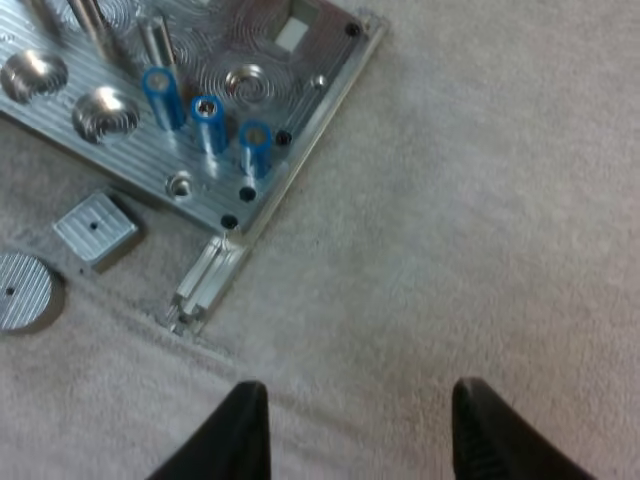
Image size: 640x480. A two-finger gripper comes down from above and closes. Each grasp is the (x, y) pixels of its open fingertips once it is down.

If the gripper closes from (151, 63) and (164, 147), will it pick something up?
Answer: Yes

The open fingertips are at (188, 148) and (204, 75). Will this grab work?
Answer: No

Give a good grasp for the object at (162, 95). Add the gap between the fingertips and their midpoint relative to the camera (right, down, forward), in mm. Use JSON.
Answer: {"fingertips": [[158, 142], [176, 69]], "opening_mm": 49, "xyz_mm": [-98, -89, 374]}

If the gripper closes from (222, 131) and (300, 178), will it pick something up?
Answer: No

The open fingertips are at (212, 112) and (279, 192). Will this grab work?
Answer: No

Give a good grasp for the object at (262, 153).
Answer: [[227, 153], [282, 155]]

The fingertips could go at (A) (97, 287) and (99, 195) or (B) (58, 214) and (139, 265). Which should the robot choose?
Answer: B

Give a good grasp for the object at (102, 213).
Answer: [[59, 211], [142, 264]]

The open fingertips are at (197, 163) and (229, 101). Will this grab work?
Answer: Yes

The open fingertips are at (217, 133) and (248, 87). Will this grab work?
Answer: No

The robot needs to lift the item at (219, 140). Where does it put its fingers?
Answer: [[192, 153], [228, 109]]

